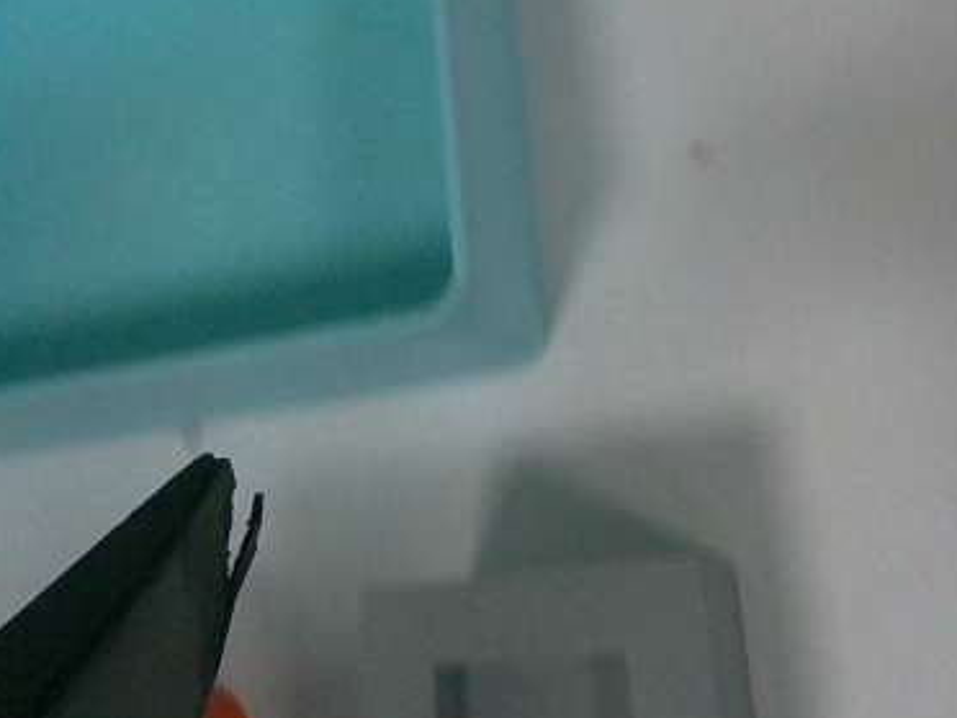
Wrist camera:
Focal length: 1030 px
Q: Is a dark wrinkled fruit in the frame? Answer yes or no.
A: No.
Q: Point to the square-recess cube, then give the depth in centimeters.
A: (562, 711), 25.8 centimeters
